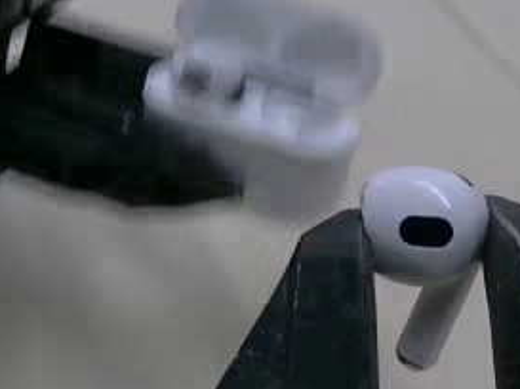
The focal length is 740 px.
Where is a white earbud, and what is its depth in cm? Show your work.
Position in the image: (423, 216)
Edges: (383, 276), (481, 250)
Apparent size = sqrt((481 - 383)^2 + (276 - 250)^2) = 101 px
Real size ≈ 1.3 cm
Distance = focal length * real size / apparent size = 740 * 1.3 / 101 = 9.5 cm
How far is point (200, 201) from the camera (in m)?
0.177
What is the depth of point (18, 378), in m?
0.234
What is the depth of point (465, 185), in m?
0.098
